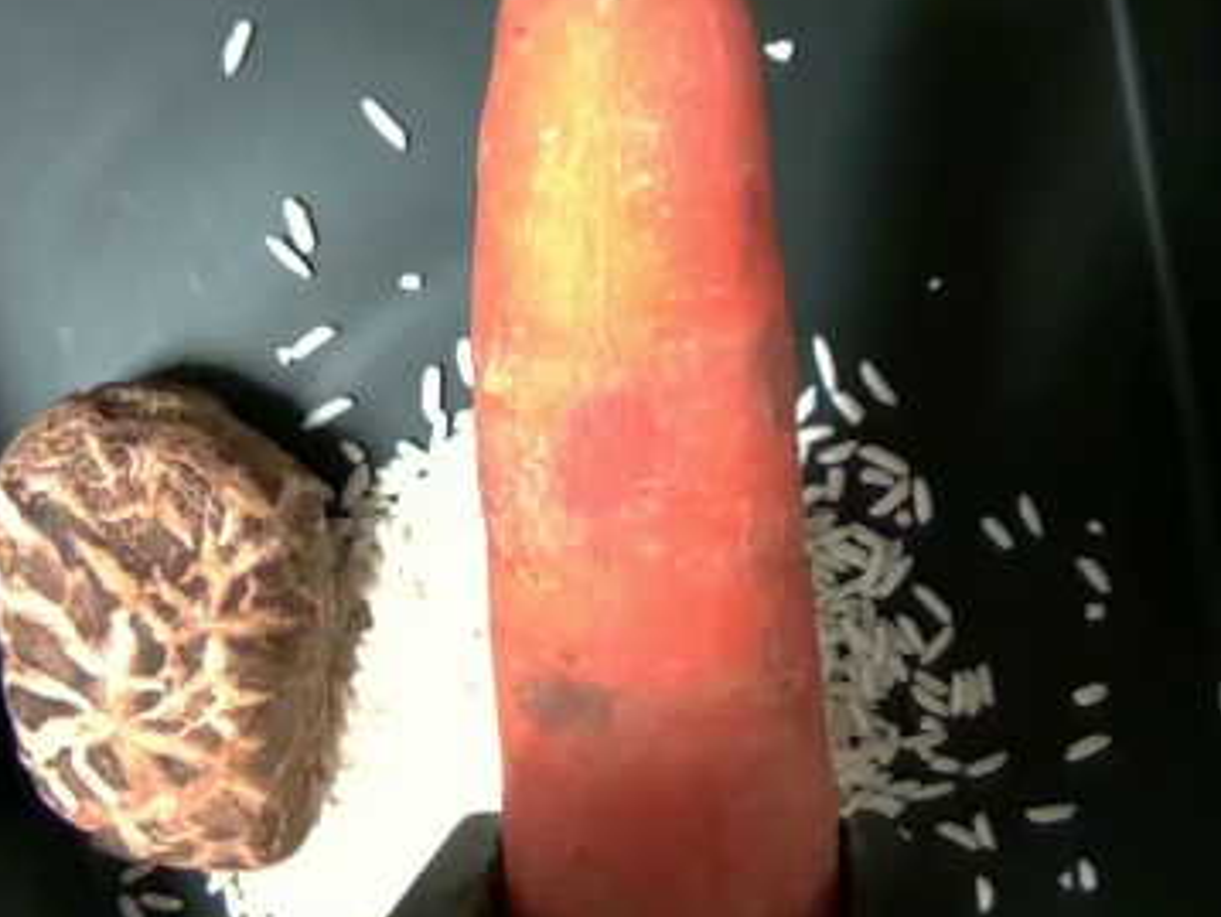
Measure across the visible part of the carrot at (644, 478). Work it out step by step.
Real size ≈ 2.4 cm
Edge pixels: (485, 488), (795, 469)
Apparent size = √((795 − 485)² + (488 − 469)²) = 311 px
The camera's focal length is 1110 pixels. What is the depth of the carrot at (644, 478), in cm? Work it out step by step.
Distance = focal length × real size / apparent size = 1110 × 2.4 / 311 = 8.6 cm
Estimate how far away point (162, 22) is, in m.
0.135
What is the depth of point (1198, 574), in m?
0.154
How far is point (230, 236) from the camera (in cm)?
14.1
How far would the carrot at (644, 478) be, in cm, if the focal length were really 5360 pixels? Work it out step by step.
Distance = focal length × real size / apparent size = 5360 × 2.4 / 311 = 41.4 cm
